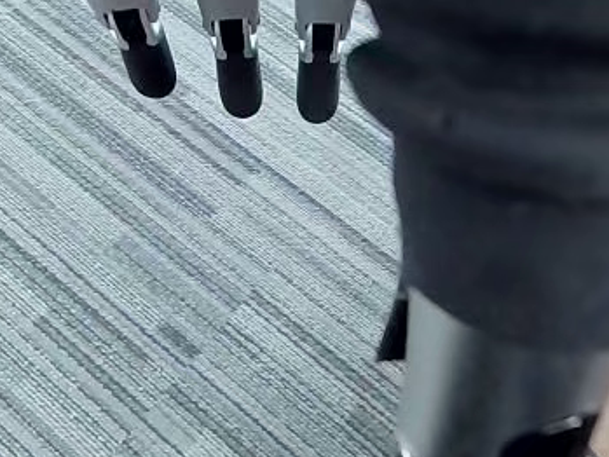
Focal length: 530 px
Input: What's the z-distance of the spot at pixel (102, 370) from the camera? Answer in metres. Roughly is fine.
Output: The spot at pixel (102, 370) sits about 0.49 m away.
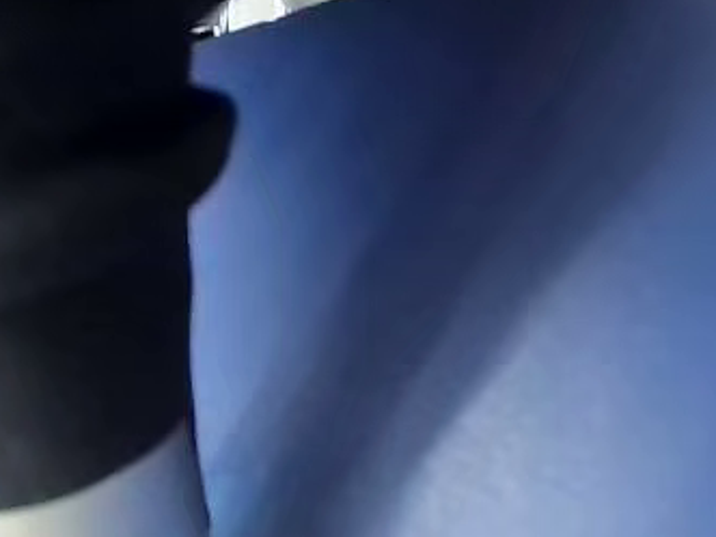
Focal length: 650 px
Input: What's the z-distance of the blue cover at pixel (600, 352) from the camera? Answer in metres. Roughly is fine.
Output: The blue cover at pixel (600, 352) sits about 0.10 m away.
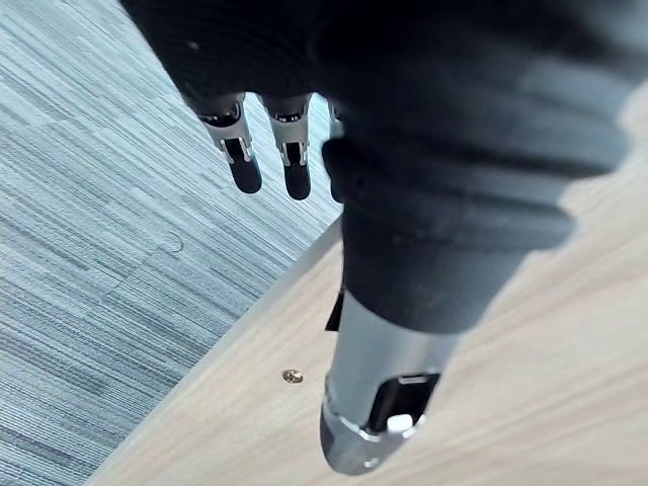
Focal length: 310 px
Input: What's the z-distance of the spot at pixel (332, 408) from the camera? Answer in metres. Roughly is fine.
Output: The spot at pixel (332, 408) sits about 0.08 m away.
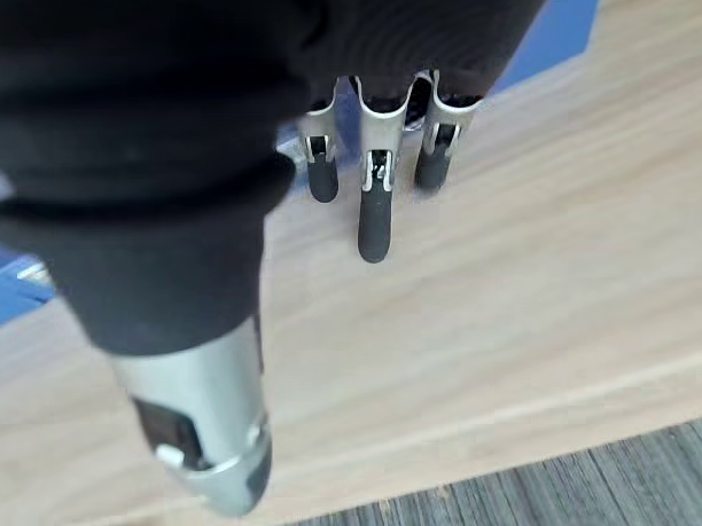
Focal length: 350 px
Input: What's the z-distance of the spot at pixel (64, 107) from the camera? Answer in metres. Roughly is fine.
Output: The spot at pixel (64, 107) sits about 0.03 m away.
